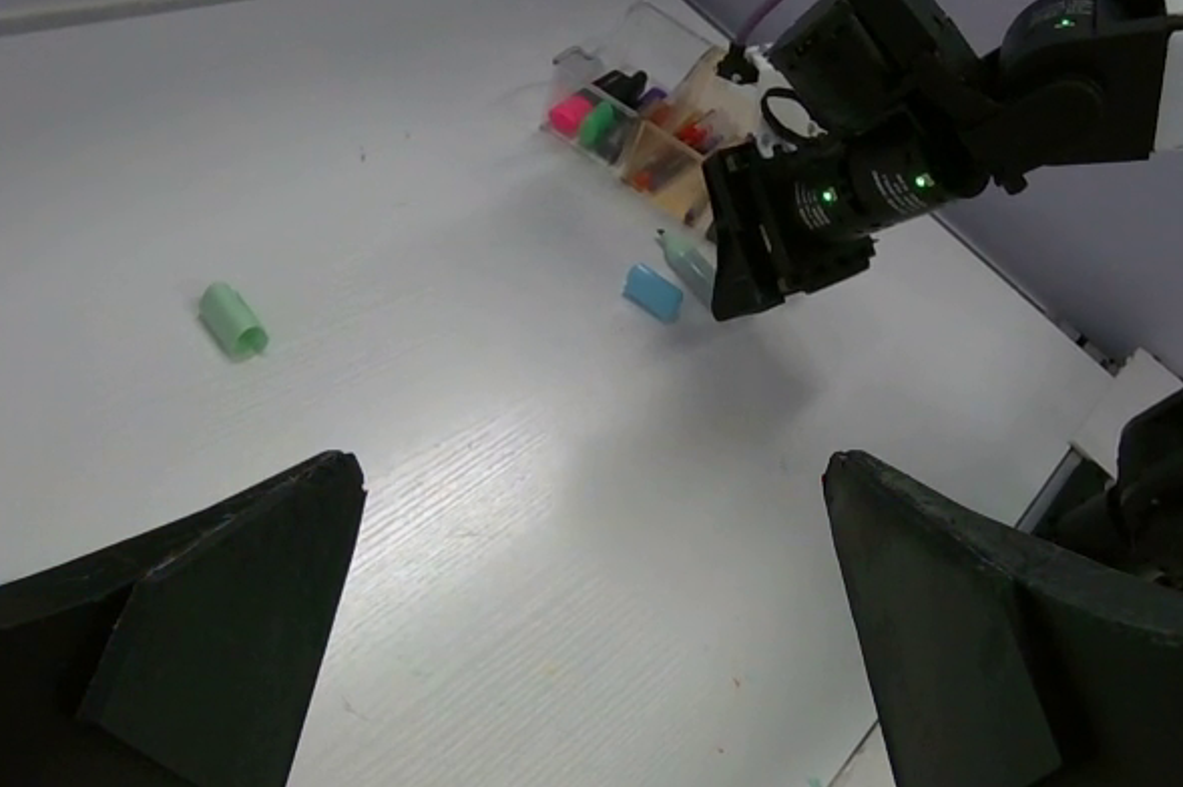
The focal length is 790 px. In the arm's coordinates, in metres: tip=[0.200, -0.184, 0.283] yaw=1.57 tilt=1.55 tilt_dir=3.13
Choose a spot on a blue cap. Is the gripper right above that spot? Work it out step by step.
Blue cap: at (653, 294)
Going straight down, the gripper lands at: (428, 767)
Gap right in the image ≈ 0.112 m
Gap up in the image ≈ 0.314 m
Image right, in the arm's axes = (cos(yaw), sin(yaw)) = (cos(1.57), sin(1.57)) = (0.001, 1.000)
Image up, in the arm's axes = (-sin(yaw), cos(yaw)) = (-1.000, 0.001)
Move = gap right · image right + gap up · image up = 0.112 · (0.001, 1.000) + 0.314 · (-1.000, 0.001) = (-0.314, 0.112) m
Goal = tip + move = (0.200, -0.184) + (-0.314, 0.112) = (-0.114, -0.072) m
Length of the move = √((-0.314)² + 0.112²) = 0.333 m
Lined up (within 0.02 m)? 0.333 ≥ 0.02, so no
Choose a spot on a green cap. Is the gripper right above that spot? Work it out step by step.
Green cap: at (229, 320)
Going straight down, the gripper lands at: (428, 767)
Gap right in the image ≈ -0.142 m
Gap up in the image ≈ 0.214 m
Image right, in the arm's axes = (cos(yaw), sin(yaw)) = (cos(1.57), sin(1.57)) = (0.001, 1.000)
Image up, in the arm's axes = (-sin(yaw), cos(yaw)) = (-1.000, 0.001)
Move = gap right · image right + gap up · image up = -0.142 · (0.001, 1.000) + 0.214 · (-1.000, 0.001) = (-0.214, -0.142) m
Goal = tip + move = (0.200, -0.184) + (-0.214, -0.142) = (-0.014, -0.326) m
Length of the move = √((-0.214)² + (-0.142)²) = 0.257 m
Lined up (within 0.02 m)? 0.257 ≥ 0.02, so no
